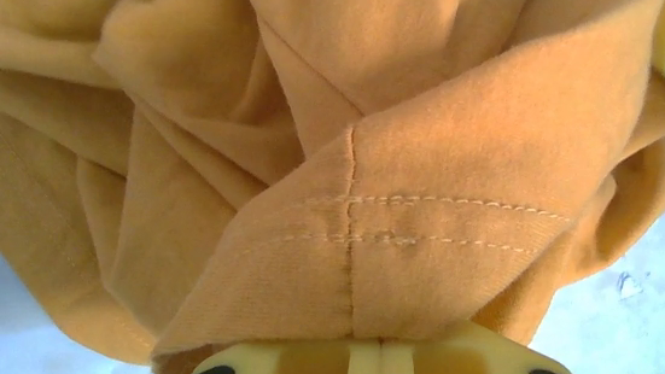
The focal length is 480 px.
I need the distance from the fingertips to the cloth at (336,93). In millimetres, please. Answer in JSON.
=> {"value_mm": 50}
